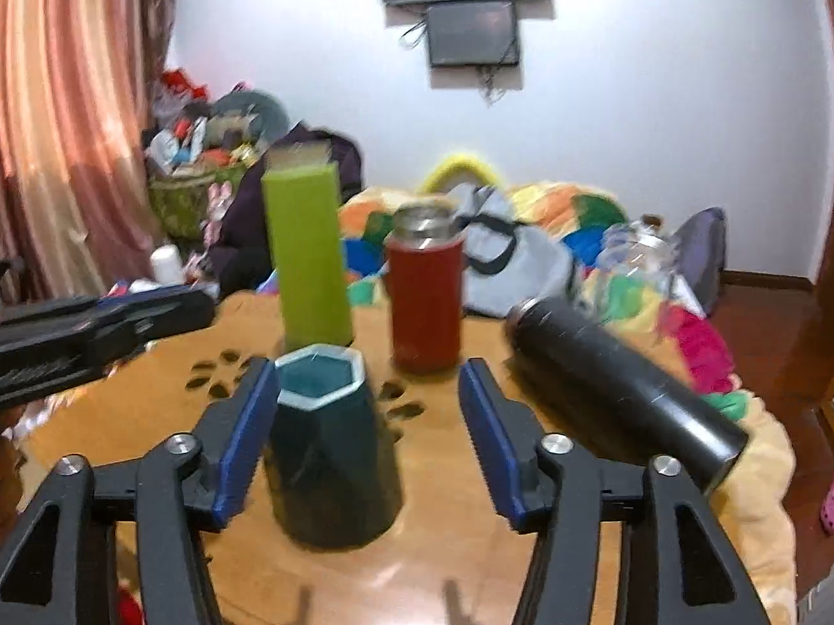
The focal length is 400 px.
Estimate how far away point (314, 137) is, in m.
1.14
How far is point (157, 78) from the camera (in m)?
1.89
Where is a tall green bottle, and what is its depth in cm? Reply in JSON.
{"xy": [300, 179], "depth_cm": 30.0}
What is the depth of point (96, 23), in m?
1.39
